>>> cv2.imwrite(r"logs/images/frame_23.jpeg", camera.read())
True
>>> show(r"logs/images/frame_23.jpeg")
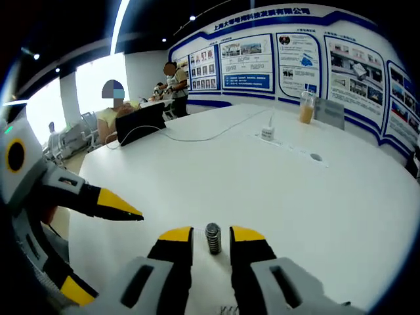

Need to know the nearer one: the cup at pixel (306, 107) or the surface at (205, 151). the surface at (205, 151)
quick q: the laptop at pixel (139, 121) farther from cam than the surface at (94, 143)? no
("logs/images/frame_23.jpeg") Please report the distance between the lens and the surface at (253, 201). 213mm
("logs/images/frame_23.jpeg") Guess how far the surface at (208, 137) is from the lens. 455mm
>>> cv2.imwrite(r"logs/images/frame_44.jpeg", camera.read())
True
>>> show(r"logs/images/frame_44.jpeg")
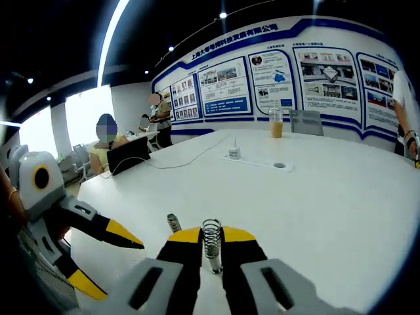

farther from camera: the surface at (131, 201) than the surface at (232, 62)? no
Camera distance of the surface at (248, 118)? 2262mm
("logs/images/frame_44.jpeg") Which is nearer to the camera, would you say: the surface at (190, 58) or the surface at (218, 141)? the surface at (218, 141)
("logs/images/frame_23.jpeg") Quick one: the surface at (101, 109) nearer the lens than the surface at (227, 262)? no
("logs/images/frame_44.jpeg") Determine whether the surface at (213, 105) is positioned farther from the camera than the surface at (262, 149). yes
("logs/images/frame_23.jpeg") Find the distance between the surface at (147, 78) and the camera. 3503mm
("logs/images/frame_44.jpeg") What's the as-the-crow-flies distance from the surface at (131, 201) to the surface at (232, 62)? 2567mm
